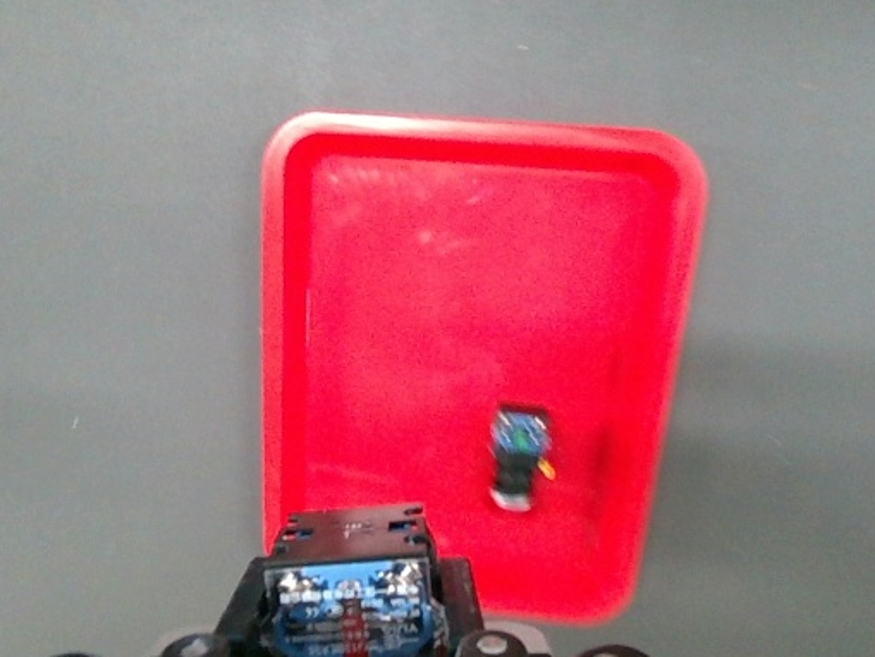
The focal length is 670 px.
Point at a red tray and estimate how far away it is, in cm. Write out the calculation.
Pixel: (461, 269)
Opposite edges: (264, 355), (673, 379)
Size in pixels = √((673 − 264)² + (379 − 355)²) = 410 px
True size ≈ 26.7 cm
Distance = focal length × true size ÷ size in pixels = 670 × 26.7 ÷ 410 = 43.6 cm
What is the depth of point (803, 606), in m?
0.48
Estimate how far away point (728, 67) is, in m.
0.39
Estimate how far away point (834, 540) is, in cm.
46.4
